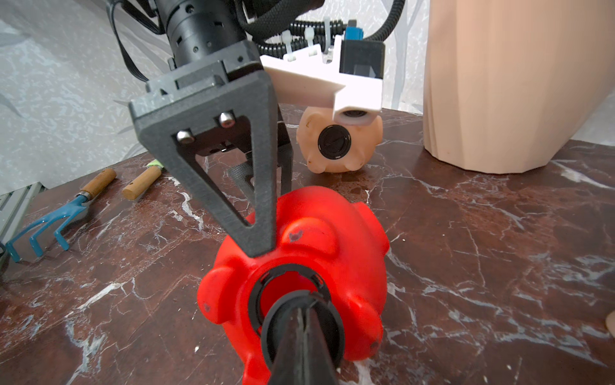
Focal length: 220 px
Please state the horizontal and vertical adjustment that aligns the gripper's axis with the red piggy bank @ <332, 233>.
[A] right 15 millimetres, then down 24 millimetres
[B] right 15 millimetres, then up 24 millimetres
[B] right 15 millimetres, then up 24 millimetres
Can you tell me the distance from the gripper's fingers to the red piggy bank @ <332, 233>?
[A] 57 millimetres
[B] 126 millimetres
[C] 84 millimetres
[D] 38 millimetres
[D] 38 millimetres
